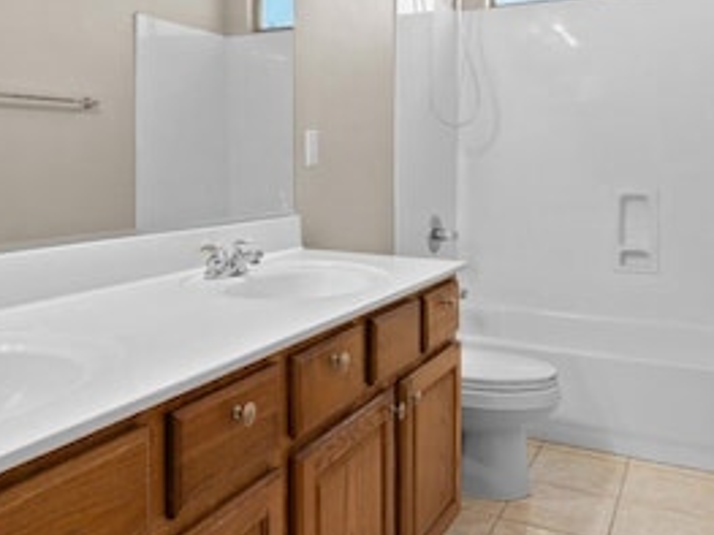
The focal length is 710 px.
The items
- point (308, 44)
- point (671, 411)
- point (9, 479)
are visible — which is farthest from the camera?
point (671, 411)

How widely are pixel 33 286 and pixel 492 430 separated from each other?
1576 millimetres

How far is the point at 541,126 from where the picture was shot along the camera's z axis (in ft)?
10.8

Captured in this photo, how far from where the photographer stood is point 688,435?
8.91 feet

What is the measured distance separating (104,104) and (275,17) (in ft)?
2.29

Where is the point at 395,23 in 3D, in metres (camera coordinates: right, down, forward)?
(0.14, -0.97, 2.73)

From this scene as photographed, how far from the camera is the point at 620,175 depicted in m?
3.19

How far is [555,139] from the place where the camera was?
3.28m

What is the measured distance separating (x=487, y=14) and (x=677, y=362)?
173 cm

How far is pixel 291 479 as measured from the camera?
125 centimetres

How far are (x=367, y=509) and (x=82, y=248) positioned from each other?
78 cm

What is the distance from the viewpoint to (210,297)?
4.71ft

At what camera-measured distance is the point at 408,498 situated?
1.71 meters

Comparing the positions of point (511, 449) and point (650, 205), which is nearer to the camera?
point (511, 449)

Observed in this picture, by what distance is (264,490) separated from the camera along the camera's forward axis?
1.16 metres

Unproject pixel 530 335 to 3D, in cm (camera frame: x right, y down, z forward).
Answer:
(75, 28, 328)

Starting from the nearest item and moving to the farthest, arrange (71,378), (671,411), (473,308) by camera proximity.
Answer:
(71,378), (671,411), (473,308)

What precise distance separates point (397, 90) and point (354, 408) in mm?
1669

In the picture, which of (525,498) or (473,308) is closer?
(525,498)

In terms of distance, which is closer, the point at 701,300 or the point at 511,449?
the point at 511,449

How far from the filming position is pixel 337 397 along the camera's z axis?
1.36m

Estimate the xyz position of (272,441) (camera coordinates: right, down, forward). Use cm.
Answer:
(-14, 27, 116)

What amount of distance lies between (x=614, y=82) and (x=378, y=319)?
2184 millimetres
